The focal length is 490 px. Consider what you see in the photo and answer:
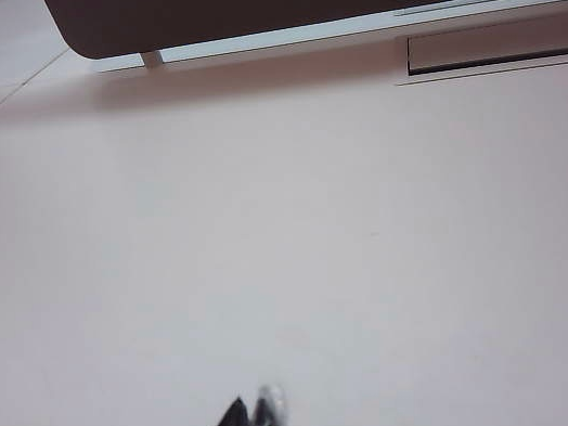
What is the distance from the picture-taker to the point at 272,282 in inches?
11.30

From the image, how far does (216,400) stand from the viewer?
234 mm

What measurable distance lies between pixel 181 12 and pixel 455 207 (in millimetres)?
420

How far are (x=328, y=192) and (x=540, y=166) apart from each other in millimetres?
137

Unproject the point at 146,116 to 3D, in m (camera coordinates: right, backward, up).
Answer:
(-0.142, -0.519, 0.100)

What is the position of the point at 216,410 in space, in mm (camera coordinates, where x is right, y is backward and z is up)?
(-31, -230, -91)

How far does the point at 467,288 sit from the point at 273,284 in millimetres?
106

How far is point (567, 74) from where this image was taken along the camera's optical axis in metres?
0.40

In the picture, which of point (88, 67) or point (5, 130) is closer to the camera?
point (5, 130)

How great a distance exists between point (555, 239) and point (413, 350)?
0.10 metres

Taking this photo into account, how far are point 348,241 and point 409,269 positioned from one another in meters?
0.04

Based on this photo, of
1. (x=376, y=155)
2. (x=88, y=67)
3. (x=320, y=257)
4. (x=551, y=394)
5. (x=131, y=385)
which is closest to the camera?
(x=551, y=394)

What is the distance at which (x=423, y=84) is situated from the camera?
439 millimetres

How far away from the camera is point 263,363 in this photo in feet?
0.80

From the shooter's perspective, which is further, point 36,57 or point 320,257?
point 36,57

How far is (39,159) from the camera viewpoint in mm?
491

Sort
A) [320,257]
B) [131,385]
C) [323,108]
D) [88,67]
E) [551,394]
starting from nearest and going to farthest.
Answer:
1. [551,394]
2. [131,385]
3. [320,257]
4. [323,108]
5. [88,67]

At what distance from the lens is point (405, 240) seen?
11.39 inches

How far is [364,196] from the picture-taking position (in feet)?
1.08

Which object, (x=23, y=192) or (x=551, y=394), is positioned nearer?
(x=551, y=394)

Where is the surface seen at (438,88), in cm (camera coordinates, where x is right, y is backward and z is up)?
(13.4, -42.6, 10.8)

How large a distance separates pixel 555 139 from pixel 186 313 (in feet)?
0.88

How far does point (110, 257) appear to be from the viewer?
1.120 feet
